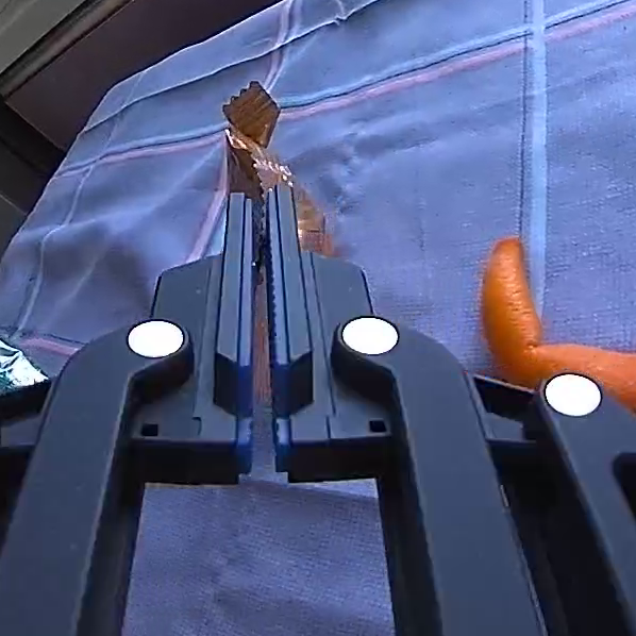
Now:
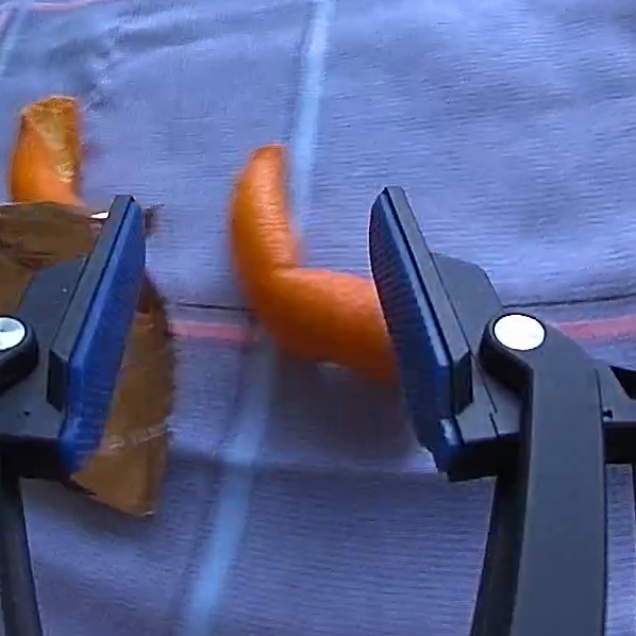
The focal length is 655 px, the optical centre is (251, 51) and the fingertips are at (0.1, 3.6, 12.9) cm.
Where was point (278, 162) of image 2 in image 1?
[518, 251]
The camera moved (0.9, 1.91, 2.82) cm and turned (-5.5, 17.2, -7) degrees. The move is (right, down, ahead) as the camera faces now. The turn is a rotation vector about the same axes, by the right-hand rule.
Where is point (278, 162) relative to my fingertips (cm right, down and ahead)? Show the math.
Match in image 1: (518, 251)
Lens distortion: too large to triangulate
Estimated depth ≈ 17.5 cm
Right of the camera = (x - centre x) × depth / focal length = (278 - 251) × 17.5 / 655 = 0.7 cm
Down from the camera = (y - centre y) × depth / focal length = (162 - 51) × 17.5 / 655 = 3.0 cm
From the fingertips = (right, down, depth) - fingertips = (0.7, 3.0, 17.5) - (0.1, 3.6, 12.9) = (0.6, -0.6, 4.6) cm
Between the fingers? no
